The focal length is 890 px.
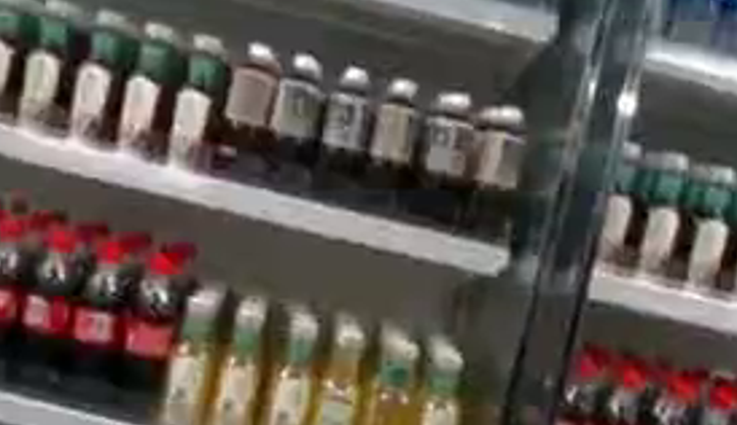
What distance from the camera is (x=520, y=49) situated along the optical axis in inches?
54.78

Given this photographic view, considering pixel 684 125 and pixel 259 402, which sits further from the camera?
pixel 684 125

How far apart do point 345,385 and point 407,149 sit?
0.346 m

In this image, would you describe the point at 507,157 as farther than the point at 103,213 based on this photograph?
No

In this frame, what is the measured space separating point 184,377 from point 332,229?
292 mm

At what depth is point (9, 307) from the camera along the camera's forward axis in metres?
1.210

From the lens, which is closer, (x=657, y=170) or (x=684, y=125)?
(x=657, y=170)

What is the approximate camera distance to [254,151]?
4.287 ft

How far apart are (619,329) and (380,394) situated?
55.0 centimetres

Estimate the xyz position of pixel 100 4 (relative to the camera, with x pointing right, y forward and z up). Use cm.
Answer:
(-46.6, 156.6, 35.8)

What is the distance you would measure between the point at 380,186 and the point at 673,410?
0.537 m

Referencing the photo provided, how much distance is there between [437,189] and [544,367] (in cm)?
30.5

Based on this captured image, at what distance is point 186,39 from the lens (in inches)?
51.00

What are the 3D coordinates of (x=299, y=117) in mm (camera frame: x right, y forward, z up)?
(-99, 1281, 132)

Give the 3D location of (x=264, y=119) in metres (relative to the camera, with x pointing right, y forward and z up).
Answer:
(-0.149, 1.279, 0.129)

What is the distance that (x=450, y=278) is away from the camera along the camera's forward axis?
5.255 ft

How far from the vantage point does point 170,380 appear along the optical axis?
1.219 m

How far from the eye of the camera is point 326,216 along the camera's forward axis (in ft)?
4.030

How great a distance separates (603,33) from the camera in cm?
117.1

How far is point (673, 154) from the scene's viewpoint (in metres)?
1.320

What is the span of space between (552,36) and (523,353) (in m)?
0.471
